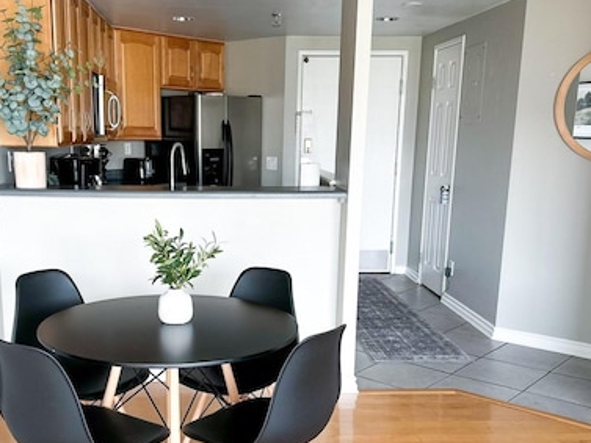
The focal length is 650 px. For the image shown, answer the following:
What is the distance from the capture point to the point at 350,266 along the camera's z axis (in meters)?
3.55

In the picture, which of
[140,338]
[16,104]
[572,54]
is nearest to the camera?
[140,338]

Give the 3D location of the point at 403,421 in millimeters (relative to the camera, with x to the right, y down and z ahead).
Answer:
(545, 1018, 3281)

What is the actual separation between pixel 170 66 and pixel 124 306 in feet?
11.6

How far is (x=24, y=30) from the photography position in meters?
3.11

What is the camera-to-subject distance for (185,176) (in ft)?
19.2

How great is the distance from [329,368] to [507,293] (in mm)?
3001

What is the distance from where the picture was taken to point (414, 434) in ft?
10.3

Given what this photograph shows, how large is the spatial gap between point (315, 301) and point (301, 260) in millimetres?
260

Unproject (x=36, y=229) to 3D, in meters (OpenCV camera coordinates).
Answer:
(-1.42, 0.04, 3.45)

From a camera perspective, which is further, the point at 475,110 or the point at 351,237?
the point at 475,110

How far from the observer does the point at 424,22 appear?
5.56 meters

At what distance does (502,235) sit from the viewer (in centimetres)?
465

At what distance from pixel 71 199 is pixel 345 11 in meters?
1.82

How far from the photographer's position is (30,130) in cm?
327

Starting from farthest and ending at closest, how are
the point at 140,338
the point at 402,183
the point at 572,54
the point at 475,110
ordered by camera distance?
the point at 402,183 > the point at 475,110 > the point at 572,54 > the point at 140,338

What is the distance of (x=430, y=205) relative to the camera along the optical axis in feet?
19.8

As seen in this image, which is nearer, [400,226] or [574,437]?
[574,437]

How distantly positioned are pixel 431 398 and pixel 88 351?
2234mm

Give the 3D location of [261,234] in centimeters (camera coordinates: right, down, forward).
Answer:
(-20, 7, 364)

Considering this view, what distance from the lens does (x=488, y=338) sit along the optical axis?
15.6 feet

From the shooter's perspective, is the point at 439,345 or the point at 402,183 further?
the point at 402,183

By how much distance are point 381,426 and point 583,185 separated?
7.15ft
